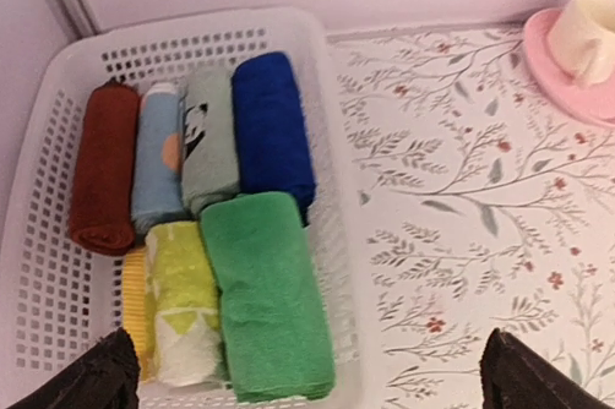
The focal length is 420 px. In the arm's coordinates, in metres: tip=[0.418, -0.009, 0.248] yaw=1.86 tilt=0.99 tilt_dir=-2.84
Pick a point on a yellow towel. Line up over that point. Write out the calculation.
Yellow towel: pixel (136, 293)
Where the gripper would land: (315, 370)
Gap right in the image ≈ -0.141 m
Gap up in the image ≈ 0.052 m
Image right, in the arm's axes = (cos(yaw), sin(yaw)) = (cos(1.86), sin(1.86)) = (-0.285, 0.958)
Image up, in the arm's axes = (-sin(yaw), cos(yaw)) = (-0.958, -0.285)
Move = gap right × image right + gap up × image up = -0.141 × (-0.285, 0.958) + 0.052 × (-0.958, -0.285) = (-0.010, -0.150) m
New position = tip + move = (0.418, -0.009) + (-0.010, -0.150) = (0.408, -0.159) m
Length of the move = √((-0.010)² + (-0.150)²) = 0.150 m
Lined up already (within 0.02 m)? 0.150 ≥ 0.02, so no
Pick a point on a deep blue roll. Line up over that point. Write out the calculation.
Deep blue roll: pixel (272, 146)
Where the gripper would land: (315, 370)
Gap right in the image ≈ -0.033 m
Gap up in the image ≈ 0.166 m
Image right, in the arm's axes = (cos(yaw), sin(yaw)) = (cos(1.86), sin(1.86)) = (-0.285, 0.958)
Image up, in the arm's axes = (-sin(yaw), cos(yaw)) = (-0.958, -0.285)
Move = gap right × image right + gap up × image up = -0.033 × (-0.285, 0.958) + 0.166 × (-0.958, -0.285) = (-0.150, -0.079) m
New position = tip + move = (0.418, -0.009) + (-0.150, -0.079) = (0.268, -0.088) m
Length of the move = √((-0.150)² + (-0.079)²) = 0.170 m
Lined up already (within 0.02 m)? 0.170 ≥ 0.02, so no
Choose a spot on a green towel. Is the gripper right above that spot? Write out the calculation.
Green towel: pixel (276, 327)
Where the gripper would land: (315, 370)
Gap right in the image ≈ -0.025 m
Gap up in the image ≈ 0.027 m
Image right, in the arm's axes = (cos(yaw), sin(yaw)) = (cos(1.86), sin(1.86)) = (-0.285, 0.958)
Image up, in the arm's axes = (-sin(yaw), cos(yaw)) = (-0.958, -0.285)
Move = gap right × image right + gap up × image up = -0.025 × (-0.285, 0.958) + 0.027 × (-0.958, -0.285) = (-0.019, -0.032) m
New position = tip + move = (0.418, -0.009) + (-0.019, -0.032) = (0.399, -0.041) m
Length of the move = √((-0.019)² + (-0.032)²) = 0.037 m
Lined up (within 0.02 m)? 0.037 ≥ 0.02, so no
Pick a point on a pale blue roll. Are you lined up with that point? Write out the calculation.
Pale blue roll: pixel (156, 203)
Where the gripper would land: (315, 370)
Gap right in the image ≈ -0.128 m
Gap up in the image ≈ 0.124 m
Image right, in the arm's axes = (cos(yaw), sin(yaw)) = (cos(1.86), sin(1.86)) = (-0.285, 0.958)
Image up, in the arm's axes = (-sin(yaw), cos(yaw)) = (-0.958, -0.285)
Move = gap right × image right + gap up × image up = -0.128 × (-0.285, 0.958) + 0.124 × (-0.958, -0.285) = (-0.082, -0.158) m
New position = tip + move = (0.418, -0.009) + (-0.082, -0.158) = (0.336, -0.167) m
Length of the move = √((-0.082)² + (-0.158)²) = 0.178 m
Lined up (within 0.02 m)? 0.178 ≥ 0.02, so no
